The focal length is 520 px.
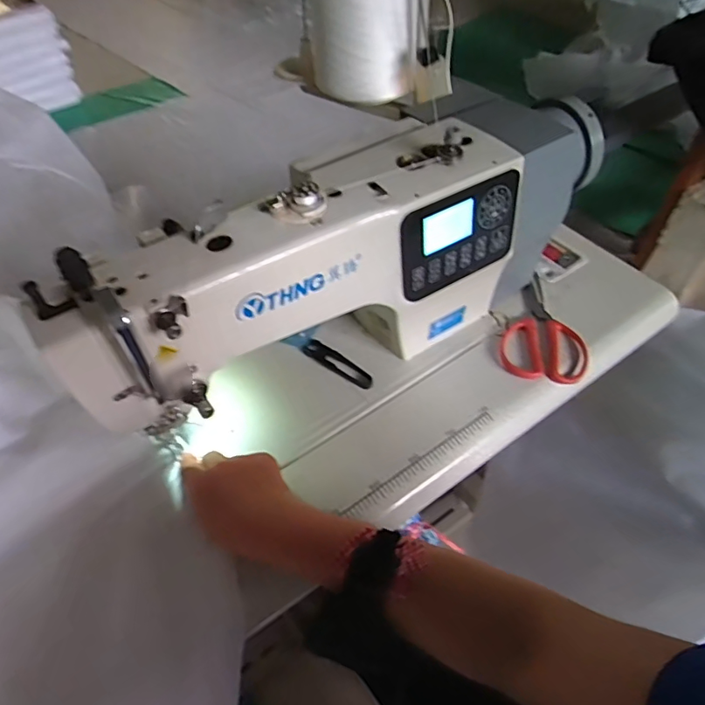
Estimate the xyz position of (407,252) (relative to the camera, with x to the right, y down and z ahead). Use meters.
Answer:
(0.053, -0.095, 0.493)

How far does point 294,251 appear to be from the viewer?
43.6 cm

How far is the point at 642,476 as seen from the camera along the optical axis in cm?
75.5

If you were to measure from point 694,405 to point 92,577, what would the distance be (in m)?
0.852

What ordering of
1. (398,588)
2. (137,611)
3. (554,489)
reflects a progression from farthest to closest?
(554,489), (137,611), (398,588)

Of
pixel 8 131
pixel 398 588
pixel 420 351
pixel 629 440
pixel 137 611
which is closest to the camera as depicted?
pixel 398 588

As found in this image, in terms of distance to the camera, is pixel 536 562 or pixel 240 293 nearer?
pixel 240 293

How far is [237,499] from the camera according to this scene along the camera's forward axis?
0.460m

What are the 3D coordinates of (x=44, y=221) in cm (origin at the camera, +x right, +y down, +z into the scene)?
(-69.4, -29.6, 118.6)

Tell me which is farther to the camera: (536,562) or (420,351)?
(536,562)

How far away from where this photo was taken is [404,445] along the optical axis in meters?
0.558

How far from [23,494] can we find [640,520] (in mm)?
807

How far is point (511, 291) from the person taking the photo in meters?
0.688

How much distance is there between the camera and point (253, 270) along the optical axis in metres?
0.421

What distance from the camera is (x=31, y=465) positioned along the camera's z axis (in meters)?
0.491

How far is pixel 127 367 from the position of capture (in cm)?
40.7

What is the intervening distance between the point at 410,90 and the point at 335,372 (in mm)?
492

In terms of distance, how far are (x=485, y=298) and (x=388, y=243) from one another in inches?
8.71

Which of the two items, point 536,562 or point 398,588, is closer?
point 398,588

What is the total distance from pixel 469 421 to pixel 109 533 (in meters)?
0.376

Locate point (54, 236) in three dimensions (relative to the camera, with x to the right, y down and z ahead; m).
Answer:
(-0.630, -0.246, 1.114)

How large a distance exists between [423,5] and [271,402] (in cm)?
60.0

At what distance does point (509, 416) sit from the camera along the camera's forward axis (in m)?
0.575
